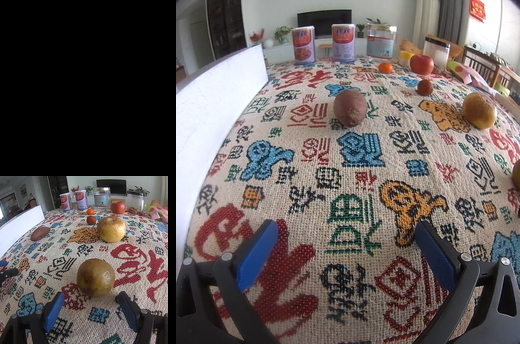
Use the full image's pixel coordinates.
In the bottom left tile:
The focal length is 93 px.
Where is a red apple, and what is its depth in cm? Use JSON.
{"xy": [117, 207], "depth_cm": 32.0}
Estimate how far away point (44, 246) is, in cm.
23.2
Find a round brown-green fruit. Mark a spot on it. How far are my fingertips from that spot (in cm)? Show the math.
Where the fingertips would meet: pixel (91, 294), depth ≈ 12.9 cm
Round brown-green fruit: pixel (95, 277), depth ≈ 9.8 cm
Ahead = object depth - fingertip depth = 9.8 - 12.9 = -3.1 cm
Right of the fingertips ≈ 0.4 cm
Down from the fingertips ≈ -2.7 cm
Total distance = √(ahead² + right² + down²) = √((-3.1)² + 0.4² + (-2.7)²) = 4.1 cm
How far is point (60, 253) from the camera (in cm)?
19.8
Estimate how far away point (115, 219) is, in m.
0.178
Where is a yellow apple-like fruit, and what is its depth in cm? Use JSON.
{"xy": [111, 229], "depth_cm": 16.9}
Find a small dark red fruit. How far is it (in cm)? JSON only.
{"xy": [91, 220], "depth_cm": 26.6}
